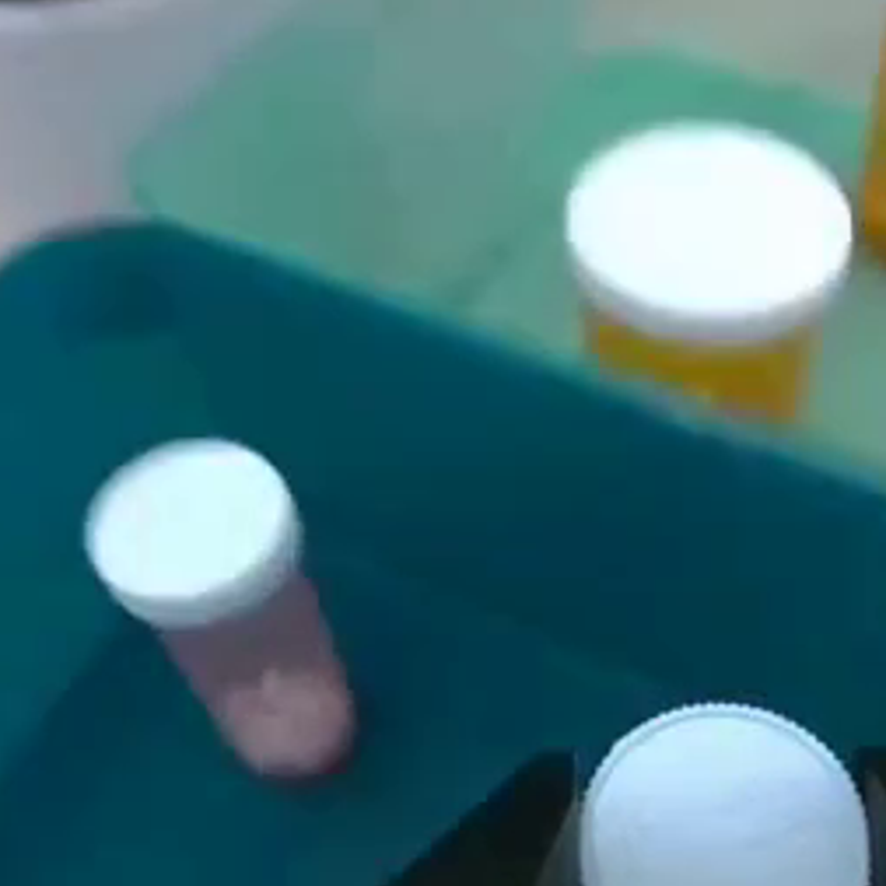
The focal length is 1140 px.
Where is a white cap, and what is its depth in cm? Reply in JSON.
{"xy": [712, 229], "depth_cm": 18.4}
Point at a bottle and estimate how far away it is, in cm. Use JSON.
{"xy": [190, 520], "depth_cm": 15.8}
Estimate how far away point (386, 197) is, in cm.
26.6
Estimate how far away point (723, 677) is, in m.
0.204
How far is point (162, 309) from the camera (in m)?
0.192
